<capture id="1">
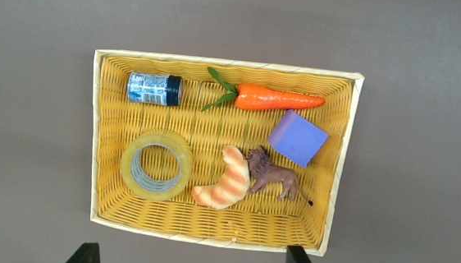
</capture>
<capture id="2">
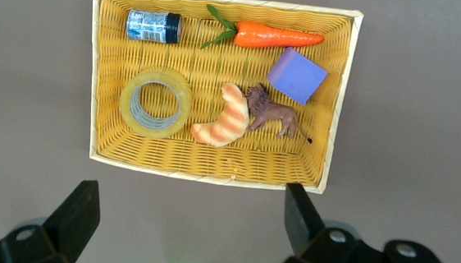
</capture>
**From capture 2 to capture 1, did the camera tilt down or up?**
up

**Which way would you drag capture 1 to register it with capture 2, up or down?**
up

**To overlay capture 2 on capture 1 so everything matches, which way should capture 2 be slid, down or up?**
down

